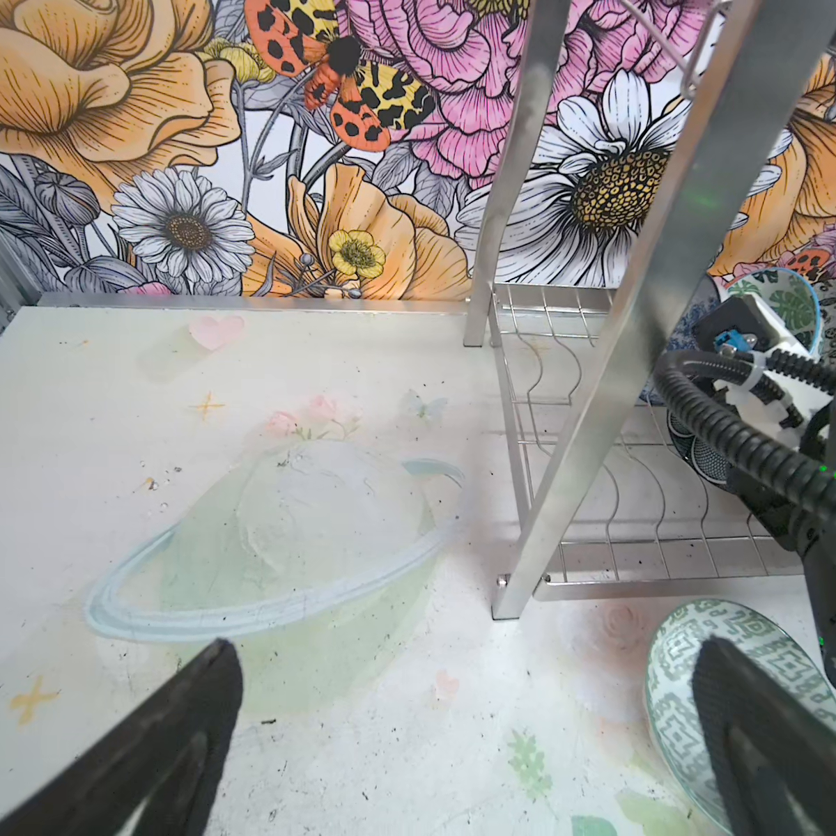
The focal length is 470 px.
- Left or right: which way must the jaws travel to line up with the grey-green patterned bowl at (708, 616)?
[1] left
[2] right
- [2]
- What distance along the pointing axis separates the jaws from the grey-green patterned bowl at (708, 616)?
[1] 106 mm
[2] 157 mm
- [2]
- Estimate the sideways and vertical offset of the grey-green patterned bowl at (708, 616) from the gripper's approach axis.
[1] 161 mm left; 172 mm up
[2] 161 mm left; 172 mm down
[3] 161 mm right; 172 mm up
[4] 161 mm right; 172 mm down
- [4]
